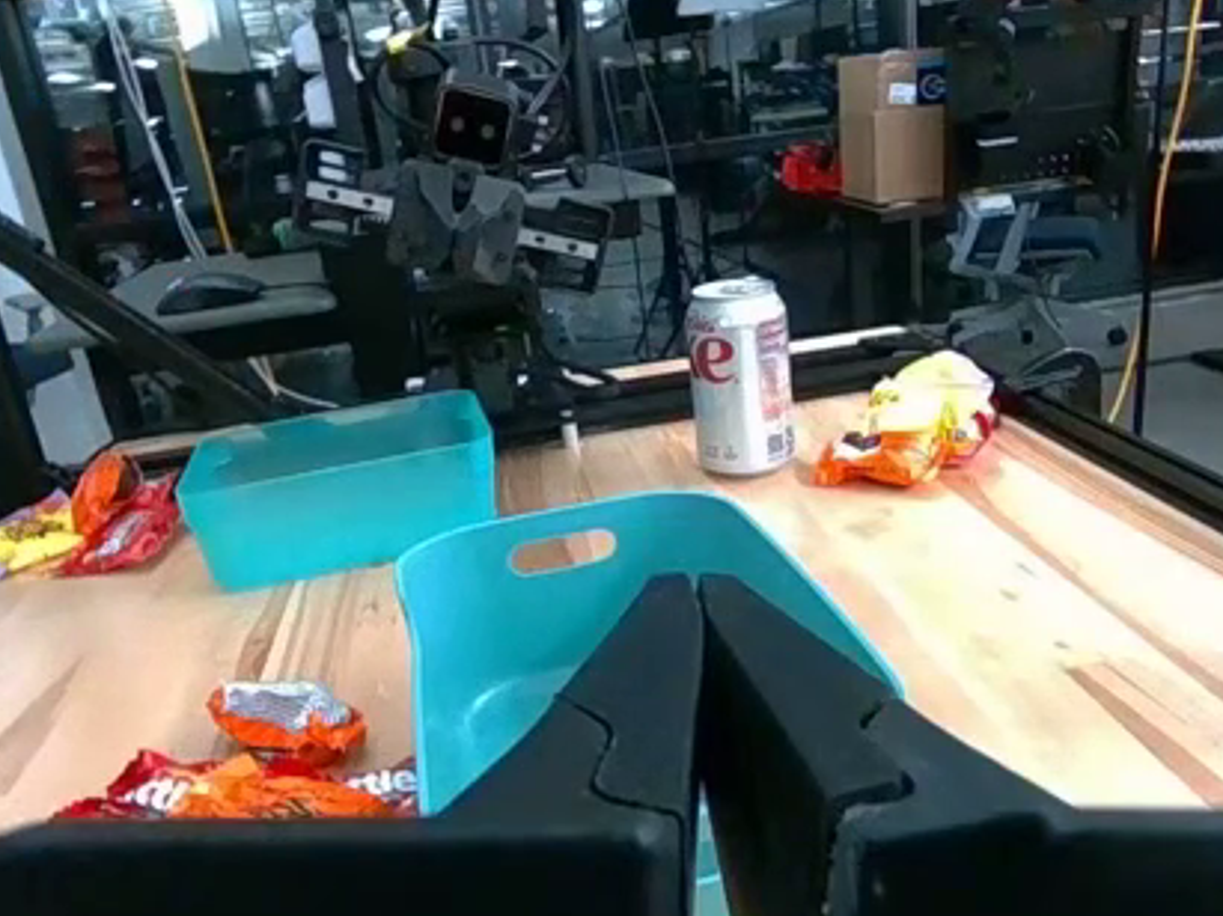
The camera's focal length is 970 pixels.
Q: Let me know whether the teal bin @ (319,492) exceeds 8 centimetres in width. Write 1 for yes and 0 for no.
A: 1
